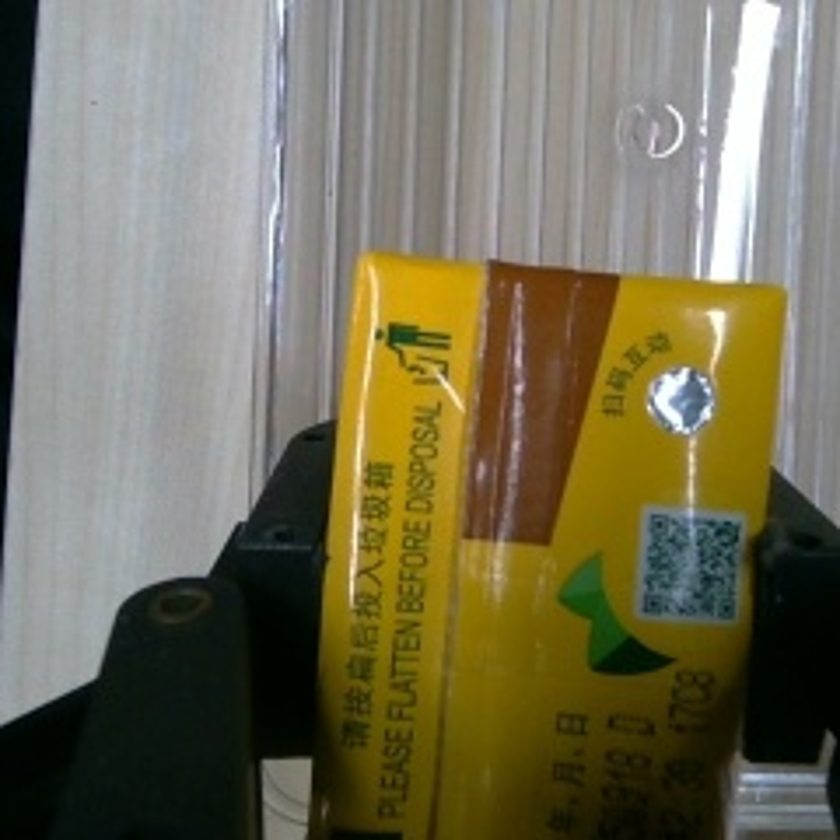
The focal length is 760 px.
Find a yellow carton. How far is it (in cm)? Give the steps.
Pixel: (558, 400)
Edges: (329, 543), (750, 579)
Apparent size = √((750 - 329)² + (579 - 543)²) = 423 px
Actual size ≈ 4.1 cm
Distance = focal length × actual size / apparent size = 760 × 4.1 / 423 = 7.4 cm
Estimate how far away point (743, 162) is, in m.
0.187
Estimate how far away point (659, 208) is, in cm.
18.6
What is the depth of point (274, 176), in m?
0.180
